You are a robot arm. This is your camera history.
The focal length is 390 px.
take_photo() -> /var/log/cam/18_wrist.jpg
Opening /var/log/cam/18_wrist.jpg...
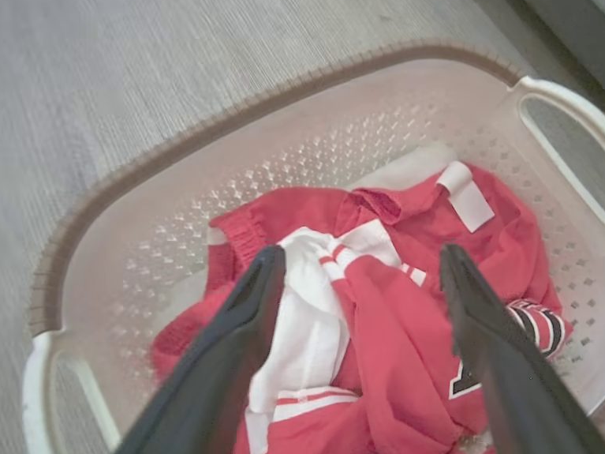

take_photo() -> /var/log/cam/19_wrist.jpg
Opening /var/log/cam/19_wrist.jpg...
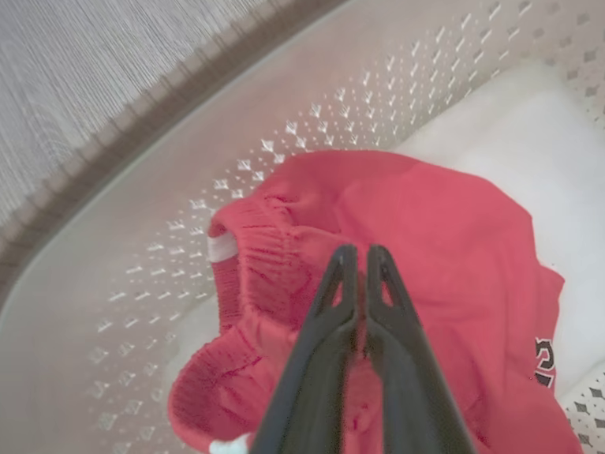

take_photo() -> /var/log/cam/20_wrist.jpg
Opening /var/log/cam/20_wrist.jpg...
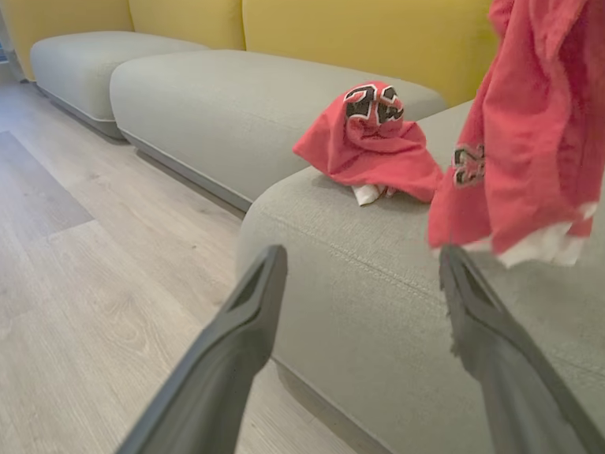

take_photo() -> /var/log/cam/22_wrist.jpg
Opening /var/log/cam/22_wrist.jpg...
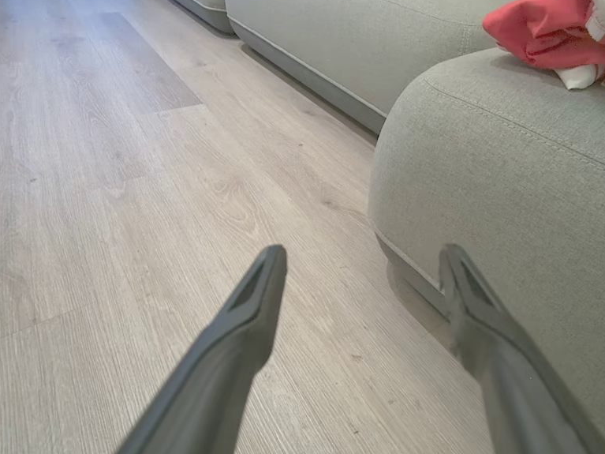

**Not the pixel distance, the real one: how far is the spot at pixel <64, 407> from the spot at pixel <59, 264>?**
26.3 cm

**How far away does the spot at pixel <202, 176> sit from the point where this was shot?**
87.9 cm

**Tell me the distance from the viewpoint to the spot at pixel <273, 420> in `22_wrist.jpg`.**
48.3 cm

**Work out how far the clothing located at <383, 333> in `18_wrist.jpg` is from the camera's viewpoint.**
18.8 cm

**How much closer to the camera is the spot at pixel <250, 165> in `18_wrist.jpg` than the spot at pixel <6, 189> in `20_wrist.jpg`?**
119.4 cm

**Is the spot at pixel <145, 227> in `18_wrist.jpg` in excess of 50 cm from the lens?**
no

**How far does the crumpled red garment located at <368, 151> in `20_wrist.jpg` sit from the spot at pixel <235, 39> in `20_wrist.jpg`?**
162.2 cm

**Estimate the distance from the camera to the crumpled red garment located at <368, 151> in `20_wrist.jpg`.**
46.5 cm

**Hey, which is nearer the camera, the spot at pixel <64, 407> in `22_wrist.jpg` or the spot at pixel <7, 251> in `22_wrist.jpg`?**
the spot at pixel <64, 407> in `22_wrist.jpg`

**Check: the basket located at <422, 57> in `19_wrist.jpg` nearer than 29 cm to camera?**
yes

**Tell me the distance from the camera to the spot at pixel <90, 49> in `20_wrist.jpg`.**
174.5 cm

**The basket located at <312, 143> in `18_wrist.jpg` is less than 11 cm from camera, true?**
no

